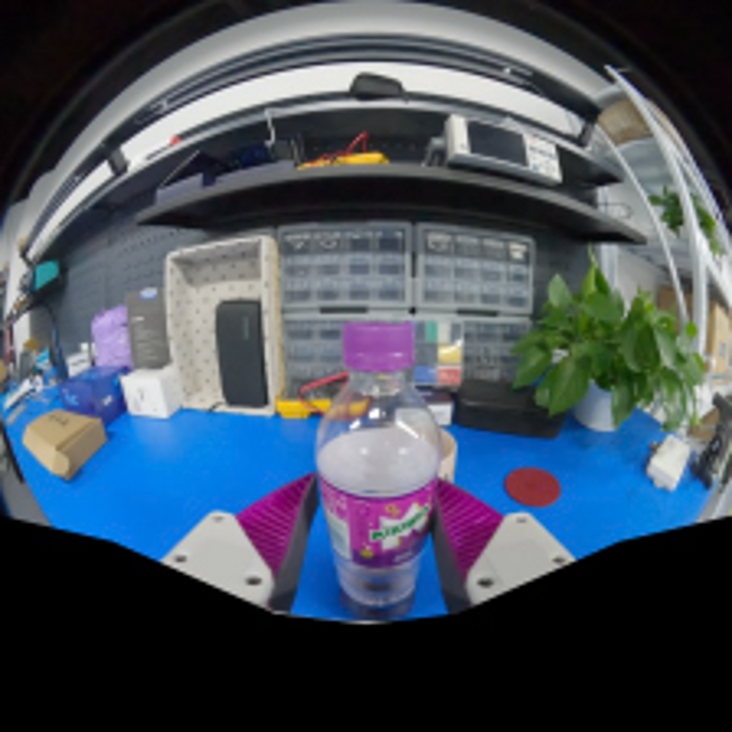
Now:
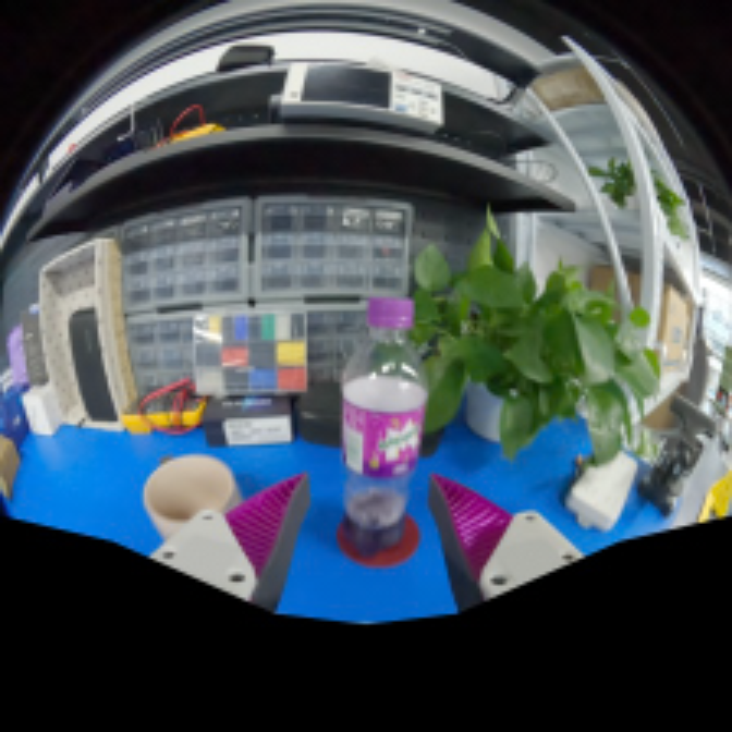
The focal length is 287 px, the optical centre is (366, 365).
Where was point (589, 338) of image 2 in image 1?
[663, 343]
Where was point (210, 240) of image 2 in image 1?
[376, 254]
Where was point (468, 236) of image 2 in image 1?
[566, 262]
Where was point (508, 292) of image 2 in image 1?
[609, 311]
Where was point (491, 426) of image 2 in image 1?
[594, 418]
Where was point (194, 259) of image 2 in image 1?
[360, 269]
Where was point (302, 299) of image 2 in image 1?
[455, 310]
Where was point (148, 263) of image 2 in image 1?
[311, 266]
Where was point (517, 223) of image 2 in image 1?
[602, 251]
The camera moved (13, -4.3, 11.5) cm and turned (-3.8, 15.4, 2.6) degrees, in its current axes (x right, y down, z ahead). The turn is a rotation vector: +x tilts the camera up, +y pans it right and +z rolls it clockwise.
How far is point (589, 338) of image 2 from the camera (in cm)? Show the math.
Match in image 1: (663, 343)
Lens distortion: too large to triangulate
Depth ≈ 18.2 cm
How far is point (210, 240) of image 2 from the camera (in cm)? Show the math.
Match in image 1: (376, 254)
Lens distortion: too large to triangulate
Depth ≈ 39.4 cm
